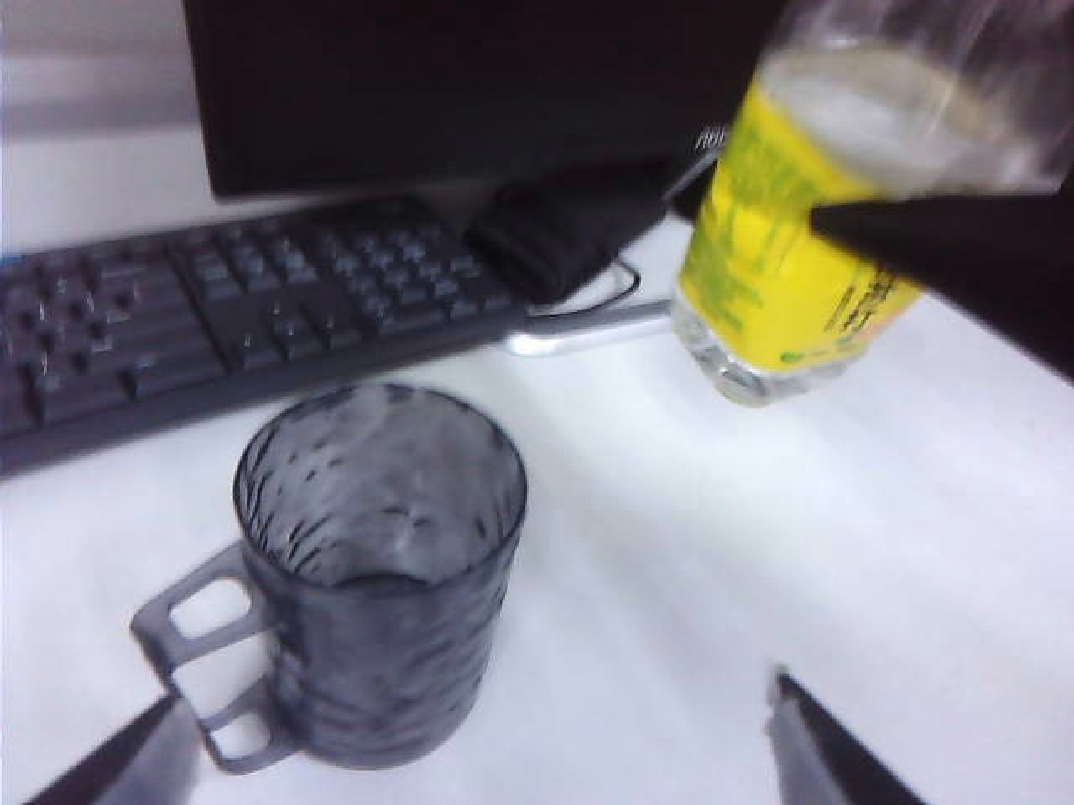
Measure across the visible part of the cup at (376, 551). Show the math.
Physical span ≈ 13.0 cm
Endpoints: (230, 771), (472, 408)
Apparent span = √((472 − 230)² + (771 − 408)²) = 436 px
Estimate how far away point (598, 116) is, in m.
0.388
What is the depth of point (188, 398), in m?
0.322
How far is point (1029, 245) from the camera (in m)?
0.175
